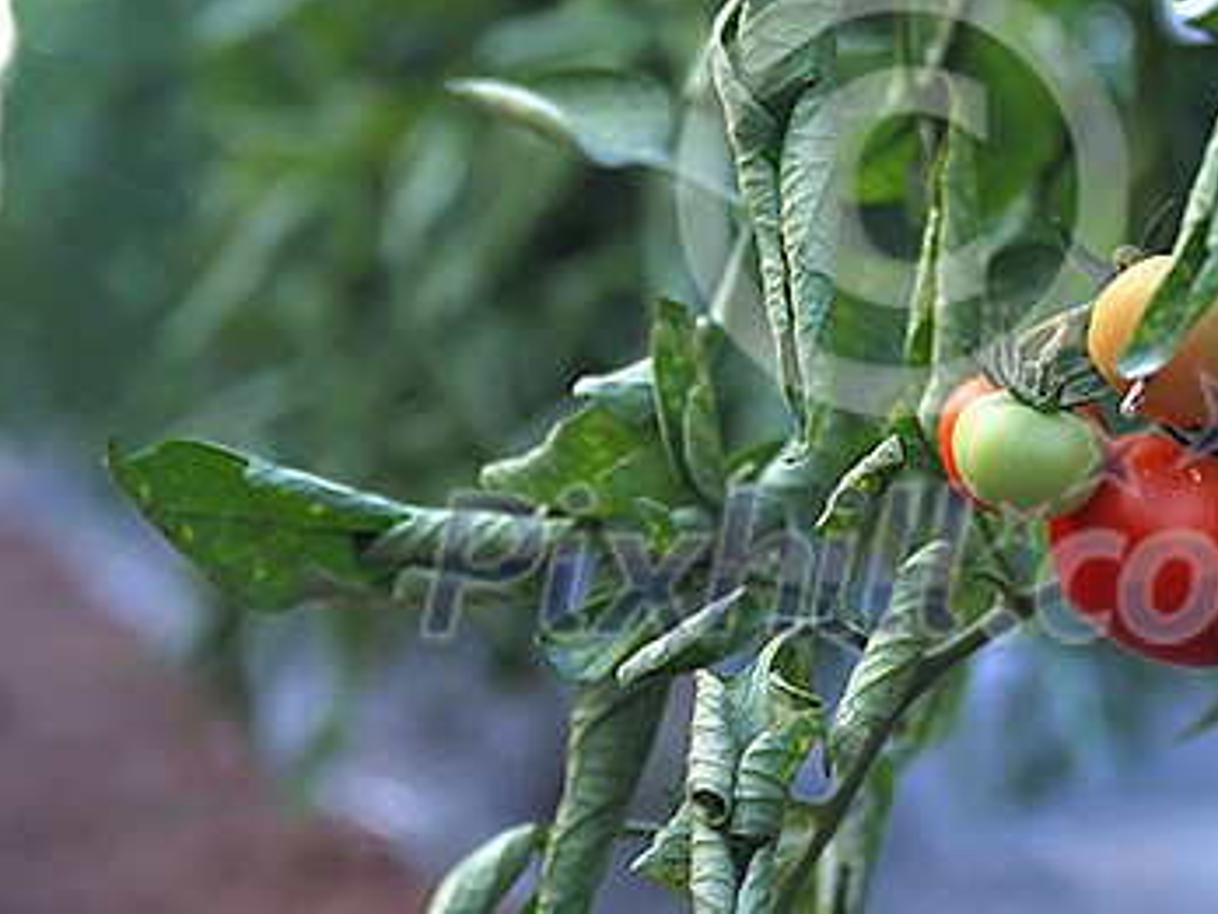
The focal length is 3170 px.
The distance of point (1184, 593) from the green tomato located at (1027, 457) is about 2 inches.
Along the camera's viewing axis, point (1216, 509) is 29 inches out.
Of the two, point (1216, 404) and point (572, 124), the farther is point (572, 124).
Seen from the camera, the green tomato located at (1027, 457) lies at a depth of 28 inches.
